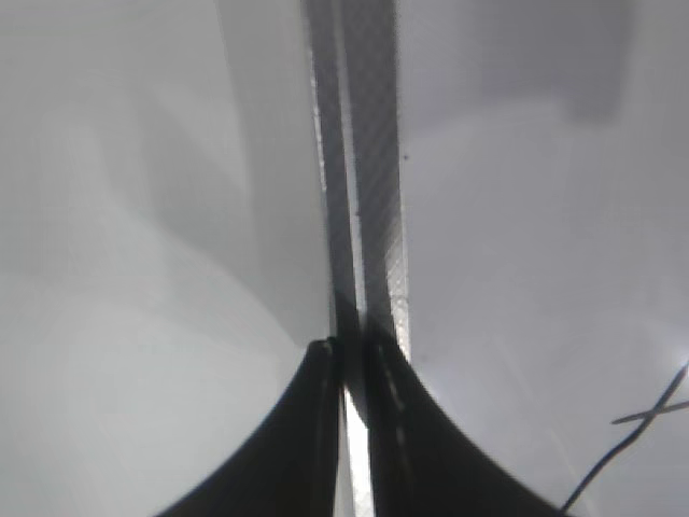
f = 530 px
what depth is the spot at column 141, row 209 at
I need it in centimeters. Leave out the unit.
Answer:
13.0
How much distance separates the camera from the spot at column 626, row 154 in centimeters? Leave out the unit.
Answer:
13.2
Which one's further back, the spot at column 228, row 436 or the spot at column 657, row 112?
Answer:
spot at column 228, row 436
Range to the spot at column 680, row 445 in centimeters? Leave out the unit.
Answer:
16.0
How far off is the spot at column 251, row 352 from whoever took this picture in centimeters? Leave out the unit.
Answer:
14.5
